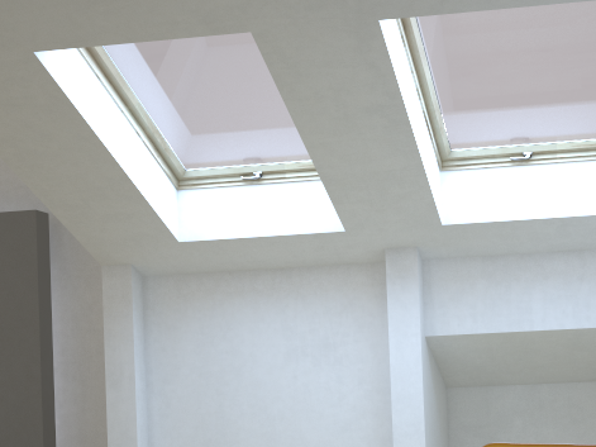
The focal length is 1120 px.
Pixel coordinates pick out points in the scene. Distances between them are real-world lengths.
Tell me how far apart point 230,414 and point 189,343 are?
54cm

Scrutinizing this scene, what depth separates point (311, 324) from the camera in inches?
283

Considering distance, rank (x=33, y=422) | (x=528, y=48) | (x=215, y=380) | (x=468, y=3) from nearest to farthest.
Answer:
(x=468, y=3)
(x=528, y=48)
(x=215, y=380)
(x=33, y=422)

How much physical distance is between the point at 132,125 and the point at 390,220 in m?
1.55

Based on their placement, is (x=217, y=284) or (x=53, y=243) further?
(x=53, y=243)

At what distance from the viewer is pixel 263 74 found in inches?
243

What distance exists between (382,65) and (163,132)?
5.92ft

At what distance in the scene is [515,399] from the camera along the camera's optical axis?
759 cm

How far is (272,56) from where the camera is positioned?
17.7 feet

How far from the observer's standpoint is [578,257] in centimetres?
678

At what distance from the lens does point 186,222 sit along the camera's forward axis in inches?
279

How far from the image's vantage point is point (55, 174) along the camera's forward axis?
6482mm

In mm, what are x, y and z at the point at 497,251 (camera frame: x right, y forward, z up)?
(1230, 6877, -166)

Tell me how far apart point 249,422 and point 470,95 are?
2.55 metres

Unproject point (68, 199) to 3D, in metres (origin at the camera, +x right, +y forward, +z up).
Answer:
(-1.30, 6.72, 0.12)

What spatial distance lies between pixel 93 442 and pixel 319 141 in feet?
11.6

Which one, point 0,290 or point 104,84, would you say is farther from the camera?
point 0,290

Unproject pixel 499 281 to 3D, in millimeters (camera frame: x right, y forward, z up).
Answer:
(1244, 6896, -355)

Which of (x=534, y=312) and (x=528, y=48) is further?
(x=534, y=312)

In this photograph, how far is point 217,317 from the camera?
24.2 feet

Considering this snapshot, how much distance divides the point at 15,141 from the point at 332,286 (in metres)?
2.10

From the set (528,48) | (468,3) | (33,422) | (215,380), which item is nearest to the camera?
(468,3)

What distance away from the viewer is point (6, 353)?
327 inches
